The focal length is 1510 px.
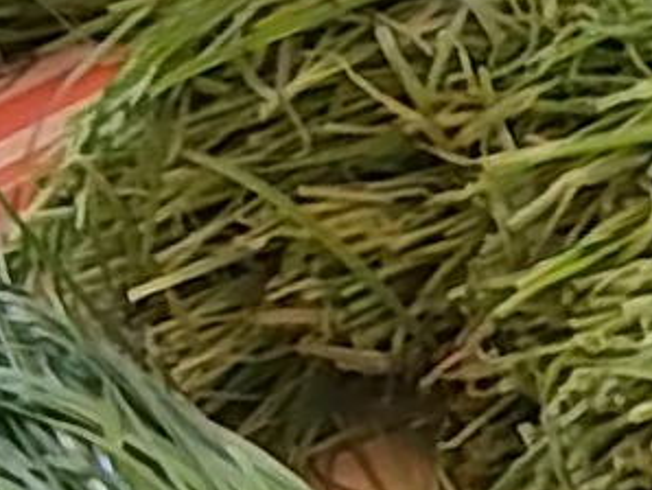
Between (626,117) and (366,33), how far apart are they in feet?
0.337

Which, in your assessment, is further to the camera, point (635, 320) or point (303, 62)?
point (303, 62)

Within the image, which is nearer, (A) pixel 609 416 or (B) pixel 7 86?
(A) pixel 609 416

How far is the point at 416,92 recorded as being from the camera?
554 mm

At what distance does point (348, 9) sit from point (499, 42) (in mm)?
58

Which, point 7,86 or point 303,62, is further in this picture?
point 7,86

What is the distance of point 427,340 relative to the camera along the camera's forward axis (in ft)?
1.739

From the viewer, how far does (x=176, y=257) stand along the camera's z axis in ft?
1.758

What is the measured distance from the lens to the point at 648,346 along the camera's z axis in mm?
449

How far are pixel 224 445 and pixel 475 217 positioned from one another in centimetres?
11.8

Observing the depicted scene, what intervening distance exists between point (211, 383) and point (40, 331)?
0.222 feet

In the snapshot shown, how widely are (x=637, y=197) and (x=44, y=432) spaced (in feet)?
0.694

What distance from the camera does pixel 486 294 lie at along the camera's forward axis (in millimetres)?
490

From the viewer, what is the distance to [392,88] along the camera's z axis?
0.556 metres

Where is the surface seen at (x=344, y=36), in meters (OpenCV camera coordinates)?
(0.007, -0.077, 0.564)

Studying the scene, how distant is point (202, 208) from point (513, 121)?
11.9 cm

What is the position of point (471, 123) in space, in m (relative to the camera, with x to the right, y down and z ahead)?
(0.052, -0.044, 0.548)

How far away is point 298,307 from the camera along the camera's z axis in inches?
20.82

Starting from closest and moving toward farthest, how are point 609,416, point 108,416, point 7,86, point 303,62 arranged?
point 609,416
point 108,416
point 303,62
point 7,86

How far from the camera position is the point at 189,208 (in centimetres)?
54.3

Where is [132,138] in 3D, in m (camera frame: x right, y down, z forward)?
(-0.071, -0.039, 0.553)

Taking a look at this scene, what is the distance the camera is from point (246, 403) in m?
0.552

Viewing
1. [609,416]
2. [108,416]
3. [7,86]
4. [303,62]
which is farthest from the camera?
[7,86]
